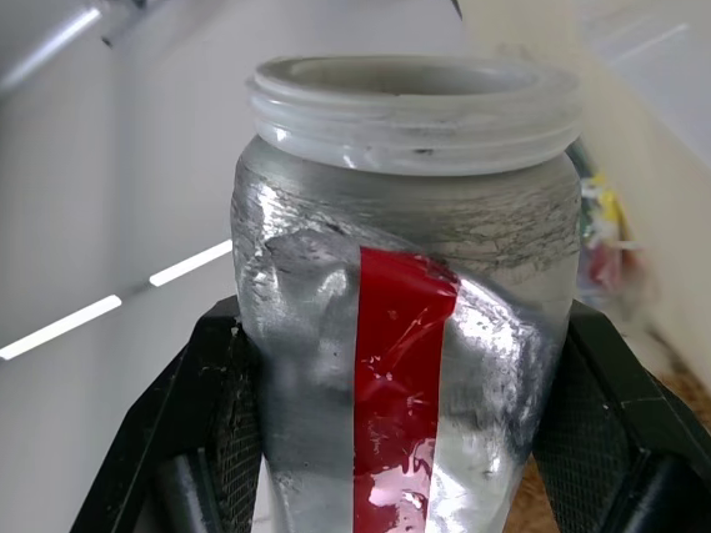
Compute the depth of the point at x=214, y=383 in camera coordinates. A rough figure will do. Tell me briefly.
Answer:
Looks like 6 cm.
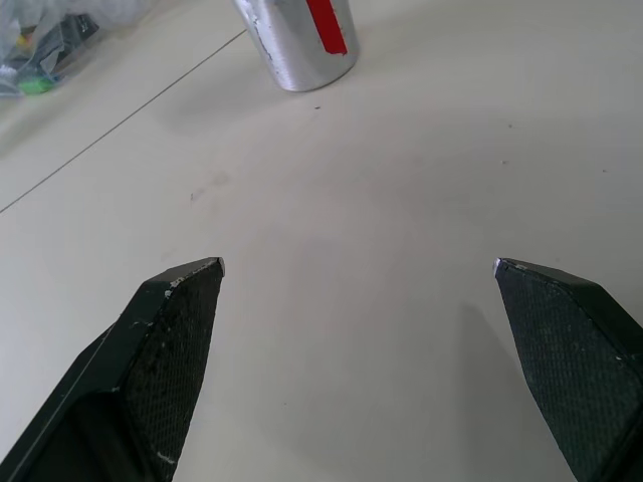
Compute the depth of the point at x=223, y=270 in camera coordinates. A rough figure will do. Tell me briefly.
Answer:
Looks like 10 cm.
